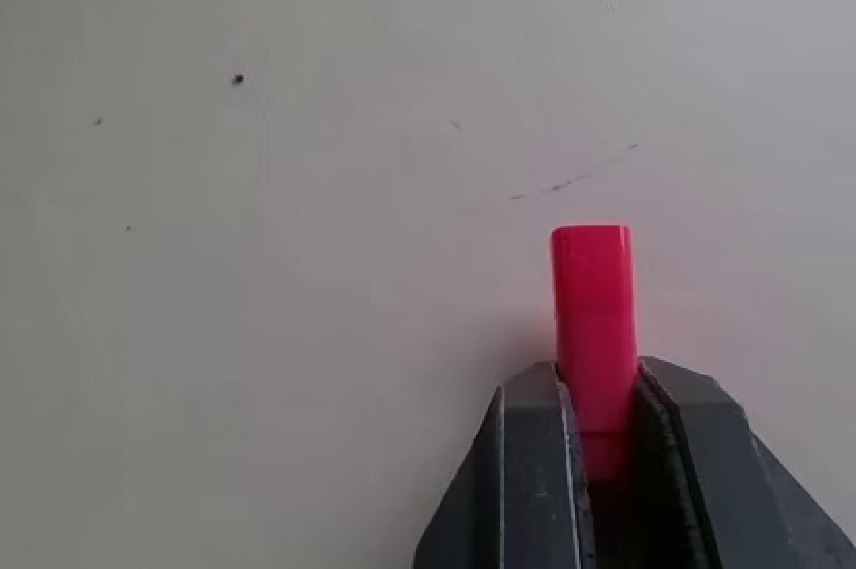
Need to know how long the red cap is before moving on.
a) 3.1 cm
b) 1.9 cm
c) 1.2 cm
a
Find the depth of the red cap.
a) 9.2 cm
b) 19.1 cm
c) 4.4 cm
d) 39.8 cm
a
